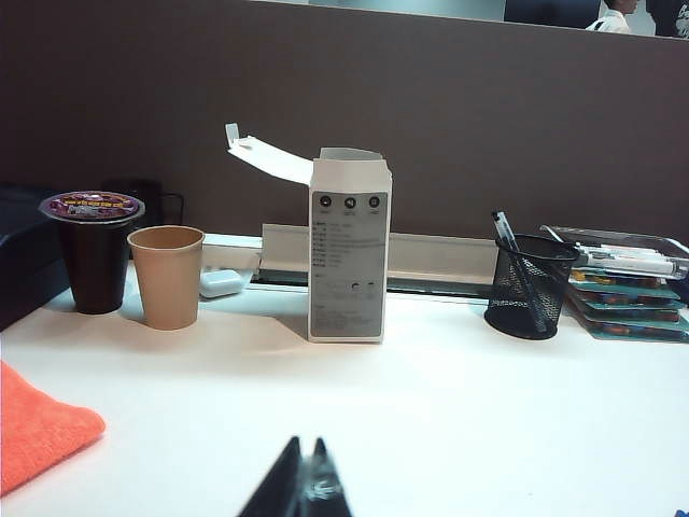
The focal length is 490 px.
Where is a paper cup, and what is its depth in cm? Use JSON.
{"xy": [166, 252], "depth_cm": 47.5}
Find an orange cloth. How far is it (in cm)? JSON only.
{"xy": [44, 430], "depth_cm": 34.1}
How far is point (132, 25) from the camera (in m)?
0.65
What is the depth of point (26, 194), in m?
0.62
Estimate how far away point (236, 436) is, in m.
0.37
